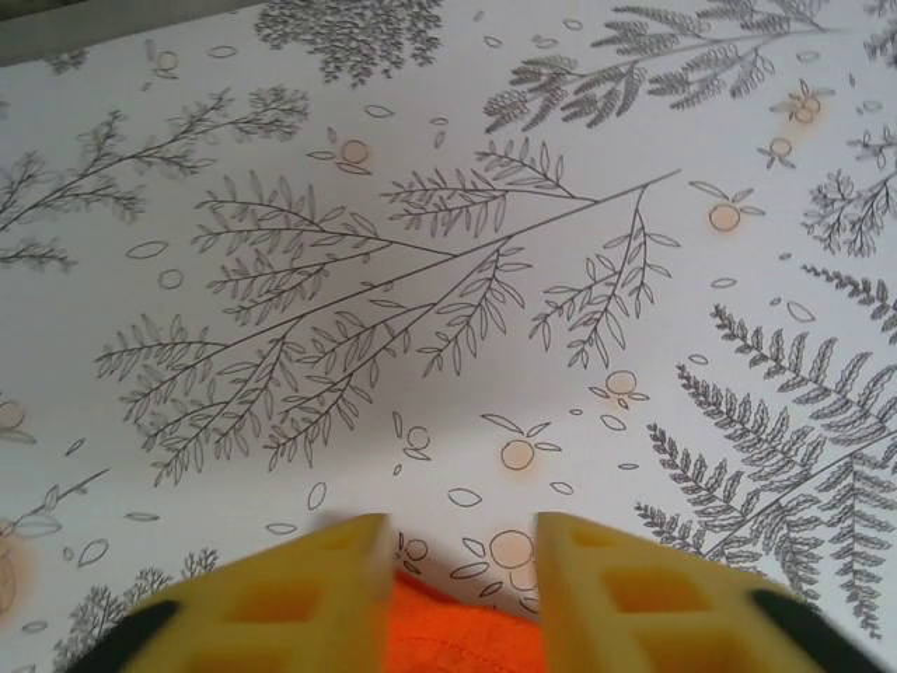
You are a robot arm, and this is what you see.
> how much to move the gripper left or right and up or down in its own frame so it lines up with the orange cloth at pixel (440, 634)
left 0.2 inches; down 2.1 inches
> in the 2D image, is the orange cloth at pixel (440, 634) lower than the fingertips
yes
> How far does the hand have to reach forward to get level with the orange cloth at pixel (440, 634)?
0.7 inches
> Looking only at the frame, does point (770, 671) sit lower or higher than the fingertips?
lower
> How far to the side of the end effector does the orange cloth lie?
left 0.2 inches
